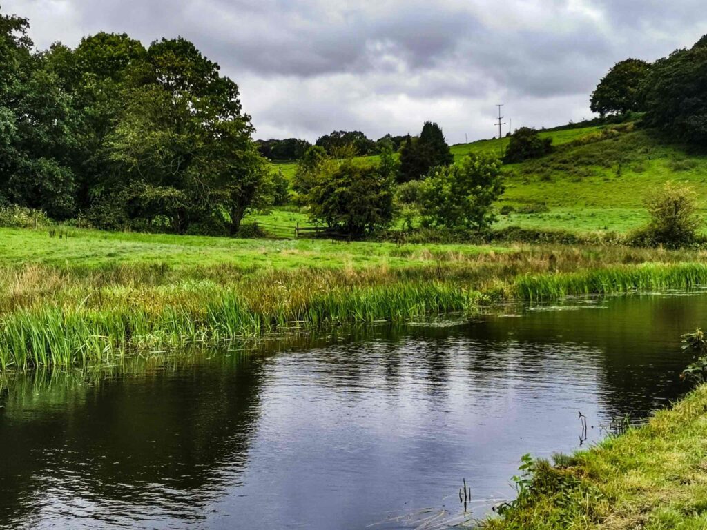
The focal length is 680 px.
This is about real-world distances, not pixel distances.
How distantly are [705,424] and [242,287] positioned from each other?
15.6 m

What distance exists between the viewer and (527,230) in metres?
54.6

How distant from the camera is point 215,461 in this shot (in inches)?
368

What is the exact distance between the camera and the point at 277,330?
20.5 m

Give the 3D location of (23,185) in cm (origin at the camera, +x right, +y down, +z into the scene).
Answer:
(-2313, -553, 4772)

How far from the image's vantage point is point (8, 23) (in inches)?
2114

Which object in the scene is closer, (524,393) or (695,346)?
(524,393)

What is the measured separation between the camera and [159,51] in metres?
52.5

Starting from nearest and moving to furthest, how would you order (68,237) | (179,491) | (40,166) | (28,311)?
(179,491) < (28,311) < (68,237) < (40,166)

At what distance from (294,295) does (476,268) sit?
11.8 meters

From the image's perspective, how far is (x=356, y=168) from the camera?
5262 cm

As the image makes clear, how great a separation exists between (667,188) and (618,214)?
12475mm

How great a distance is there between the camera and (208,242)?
41.6 metres

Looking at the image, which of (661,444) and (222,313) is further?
(222,313)

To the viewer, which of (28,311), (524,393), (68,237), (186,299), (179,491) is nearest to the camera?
(179,491)

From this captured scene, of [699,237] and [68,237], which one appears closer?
[68,237]

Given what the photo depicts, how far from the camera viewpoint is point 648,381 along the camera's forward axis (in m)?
13.7

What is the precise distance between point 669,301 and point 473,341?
1312 cm

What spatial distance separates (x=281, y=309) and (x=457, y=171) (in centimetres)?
3825

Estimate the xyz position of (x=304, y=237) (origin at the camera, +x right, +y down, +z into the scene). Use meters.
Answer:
(-3.84, -2.17, 53.00)

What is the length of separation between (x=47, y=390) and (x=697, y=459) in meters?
11.4

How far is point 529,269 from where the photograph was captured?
32.0 meters

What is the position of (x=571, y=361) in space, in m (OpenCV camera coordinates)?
(5.20, 2.30, 16.28)
